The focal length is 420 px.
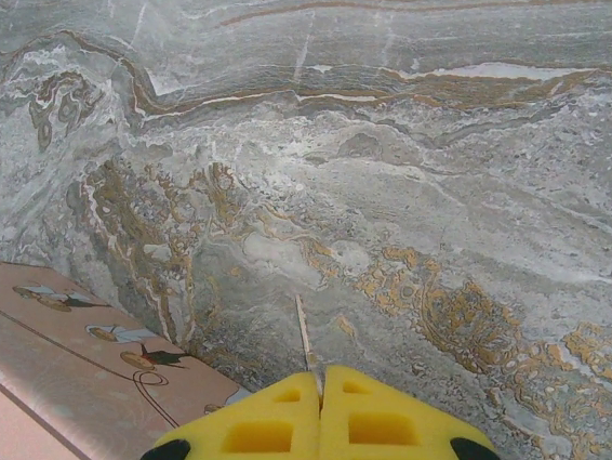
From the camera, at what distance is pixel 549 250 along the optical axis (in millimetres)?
147

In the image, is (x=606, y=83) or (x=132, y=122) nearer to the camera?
(x=606, y=83)

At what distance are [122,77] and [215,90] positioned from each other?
0.063 m

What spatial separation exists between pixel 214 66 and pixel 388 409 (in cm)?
19.2

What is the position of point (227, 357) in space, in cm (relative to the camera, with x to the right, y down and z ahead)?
(-3.3, 5.4, 17.9)

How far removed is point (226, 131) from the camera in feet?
0.666

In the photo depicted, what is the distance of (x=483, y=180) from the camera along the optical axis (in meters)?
0.159

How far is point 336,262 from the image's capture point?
17.1 centimetres

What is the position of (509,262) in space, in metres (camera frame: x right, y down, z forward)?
(0.074, 0.012, 0.150)

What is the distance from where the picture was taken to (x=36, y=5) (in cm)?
27.3

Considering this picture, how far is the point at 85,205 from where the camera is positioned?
0.223m

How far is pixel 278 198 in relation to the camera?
0.186 meters

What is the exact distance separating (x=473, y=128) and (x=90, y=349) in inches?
6.45

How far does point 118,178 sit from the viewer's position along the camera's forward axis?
219 mm

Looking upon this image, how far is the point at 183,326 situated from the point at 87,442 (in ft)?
0.295

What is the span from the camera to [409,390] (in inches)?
6.00

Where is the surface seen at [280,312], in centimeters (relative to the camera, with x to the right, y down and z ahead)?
(-1.0, 3.4, 17.5)

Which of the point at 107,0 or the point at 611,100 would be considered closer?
the point at 611,100

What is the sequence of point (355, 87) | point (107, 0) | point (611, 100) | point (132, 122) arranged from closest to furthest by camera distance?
1. point (611, 100)
2. point (355, 87)
3. point (132, 122)
4. point (107, 0)

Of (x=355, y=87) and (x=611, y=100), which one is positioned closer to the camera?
(x=611, y=100)

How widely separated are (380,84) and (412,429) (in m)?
0.150

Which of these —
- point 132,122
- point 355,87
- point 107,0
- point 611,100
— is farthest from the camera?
point 107,0
